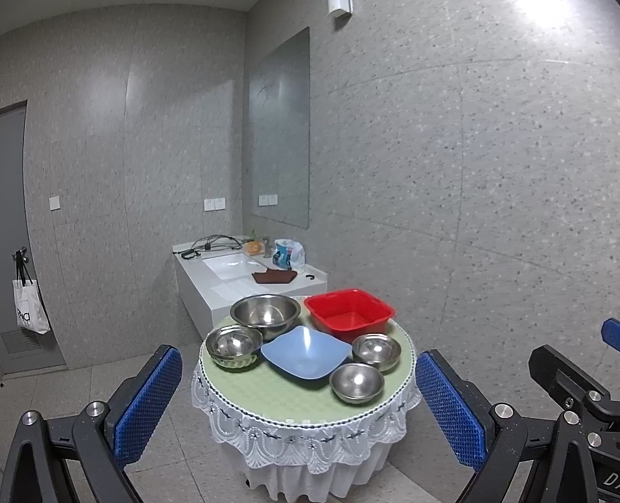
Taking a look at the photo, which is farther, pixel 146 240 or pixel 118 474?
pixel 146 240

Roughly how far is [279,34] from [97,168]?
148.9cm

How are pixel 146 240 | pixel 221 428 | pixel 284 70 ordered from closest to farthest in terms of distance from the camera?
pixel 221 428
pixel 284 70
pixel 146 240

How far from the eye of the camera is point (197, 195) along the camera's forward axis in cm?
191.6

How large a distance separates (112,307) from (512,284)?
7.662ft

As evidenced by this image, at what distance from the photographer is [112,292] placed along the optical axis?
5.440 ft

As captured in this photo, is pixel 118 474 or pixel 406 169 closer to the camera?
pixel 118 474

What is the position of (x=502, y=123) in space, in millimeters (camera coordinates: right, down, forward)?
(567, -385, 614)

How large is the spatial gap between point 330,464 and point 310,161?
1297mm

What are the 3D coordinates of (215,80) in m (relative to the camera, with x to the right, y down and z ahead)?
(-0.694, -1.316, 1.748)

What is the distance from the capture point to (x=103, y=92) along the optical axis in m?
1.286

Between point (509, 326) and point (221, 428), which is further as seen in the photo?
point (509, 326)

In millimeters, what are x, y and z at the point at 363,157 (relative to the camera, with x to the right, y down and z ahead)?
(222, -392, 1105)

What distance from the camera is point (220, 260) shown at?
1.749 metres

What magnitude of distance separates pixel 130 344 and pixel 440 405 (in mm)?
2371

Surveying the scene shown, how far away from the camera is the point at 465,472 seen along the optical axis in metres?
0.769

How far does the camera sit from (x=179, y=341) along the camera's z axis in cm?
206.1

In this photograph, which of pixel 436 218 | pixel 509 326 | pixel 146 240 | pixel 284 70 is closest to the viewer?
pixel 509 326

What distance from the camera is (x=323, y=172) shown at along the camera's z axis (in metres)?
1.321

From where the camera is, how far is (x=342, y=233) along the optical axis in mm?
1275

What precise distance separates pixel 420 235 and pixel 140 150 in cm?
179.3

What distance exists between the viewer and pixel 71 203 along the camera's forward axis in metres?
1.347

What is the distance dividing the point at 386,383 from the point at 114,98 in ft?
7.173
